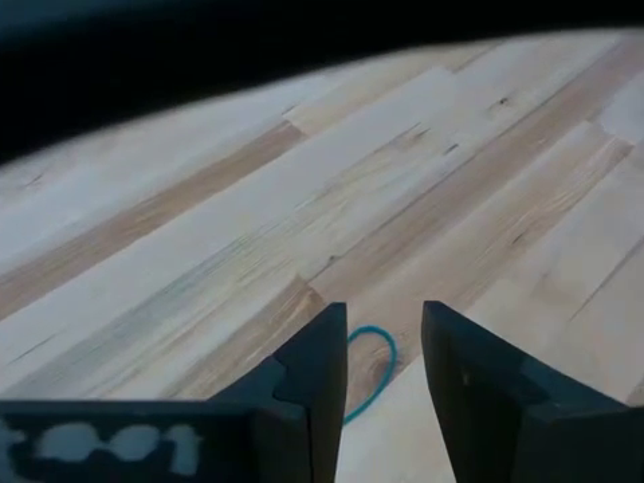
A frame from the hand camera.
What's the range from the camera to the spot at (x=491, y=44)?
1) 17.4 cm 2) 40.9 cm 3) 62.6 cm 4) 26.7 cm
2

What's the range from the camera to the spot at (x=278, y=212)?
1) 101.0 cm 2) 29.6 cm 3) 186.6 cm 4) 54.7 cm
2

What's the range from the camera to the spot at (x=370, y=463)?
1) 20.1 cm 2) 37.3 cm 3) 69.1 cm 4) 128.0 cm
1

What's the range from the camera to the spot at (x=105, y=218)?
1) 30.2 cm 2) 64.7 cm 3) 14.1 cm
1

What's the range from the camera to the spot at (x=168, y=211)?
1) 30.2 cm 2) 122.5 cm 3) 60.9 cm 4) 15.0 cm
1

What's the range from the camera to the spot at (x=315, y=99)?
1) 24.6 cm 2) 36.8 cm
2

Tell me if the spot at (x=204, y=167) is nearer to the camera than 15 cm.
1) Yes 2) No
2

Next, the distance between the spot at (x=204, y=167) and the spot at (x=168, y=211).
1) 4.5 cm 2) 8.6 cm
1

